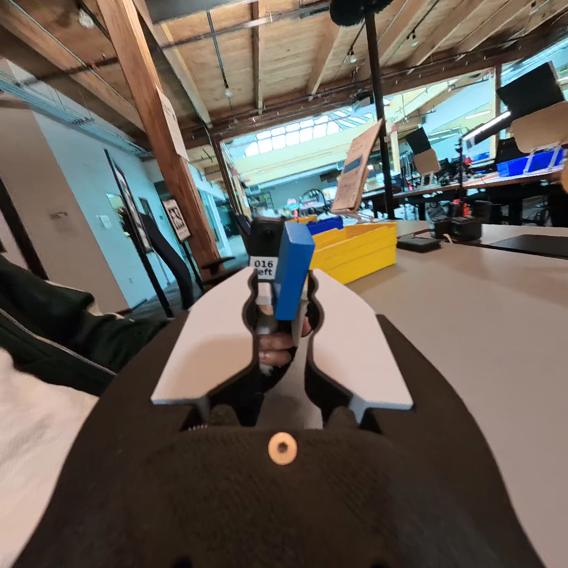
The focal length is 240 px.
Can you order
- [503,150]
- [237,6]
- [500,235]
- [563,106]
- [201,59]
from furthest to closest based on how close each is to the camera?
1. [201,59]
2. [237,6]
3. [503,150]
4. [563,106]
5. [500,235]

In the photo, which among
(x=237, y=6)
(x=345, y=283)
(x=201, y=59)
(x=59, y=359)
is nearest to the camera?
(x=59, y=359)

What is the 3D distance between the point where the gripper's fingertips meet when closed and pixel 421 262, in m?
0.54

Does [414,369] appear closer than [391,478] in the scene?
No

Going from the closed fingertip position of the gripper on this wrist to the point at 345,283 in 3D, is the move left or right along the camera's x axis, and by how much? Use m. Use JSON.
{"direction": "right", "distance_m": 0.146}

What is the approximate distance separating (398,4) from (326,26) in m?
1.13

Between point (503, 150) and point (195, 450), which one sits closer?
point (195, 450)

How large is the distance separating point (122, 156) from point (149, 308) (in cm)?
343.0

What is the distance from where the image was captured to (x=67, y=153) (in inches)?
135.15

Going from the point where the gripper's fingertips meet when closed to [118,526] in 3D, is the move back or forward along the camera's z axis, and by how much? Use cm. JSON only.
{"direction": "back", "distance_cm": 10.5}

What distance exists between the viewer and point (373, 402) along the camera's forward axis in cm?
6.4

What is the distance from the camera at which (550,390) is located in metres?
0.21

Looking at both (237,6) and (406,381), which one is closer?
(406,381)

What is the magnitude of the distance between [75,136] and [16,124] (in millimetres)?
730

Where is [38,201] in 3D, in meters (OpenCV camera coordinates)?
(-3.361, -1.131, 3.260)

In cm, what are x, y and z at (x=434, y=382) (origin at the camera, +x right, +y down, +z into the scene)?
(4.4, 2.9, 7.0)

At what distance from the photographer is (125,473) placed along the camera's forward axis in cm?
4.6

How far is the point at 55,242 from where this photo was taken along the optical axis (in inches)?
134.12

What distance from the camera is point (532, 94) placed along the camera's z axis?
1.37 meters

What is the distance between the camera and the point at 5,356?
0.23 metres

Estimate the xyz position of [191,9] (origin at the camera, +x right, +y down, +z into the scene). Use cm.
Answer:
(-65.5, -195.1, 169.5)

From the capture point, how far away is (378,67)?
141.2 centimetres

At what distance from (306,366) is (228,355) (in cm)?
2.5

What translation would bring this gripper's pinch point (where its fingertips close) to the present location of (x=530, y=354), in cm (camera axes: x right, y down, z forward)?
(25.5, 8.0, 10.1)

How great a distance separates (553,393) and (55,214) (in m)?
4.78

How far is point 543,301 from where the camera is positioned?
32.0 centimetres

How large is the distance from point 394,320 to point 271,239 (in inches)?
9.00
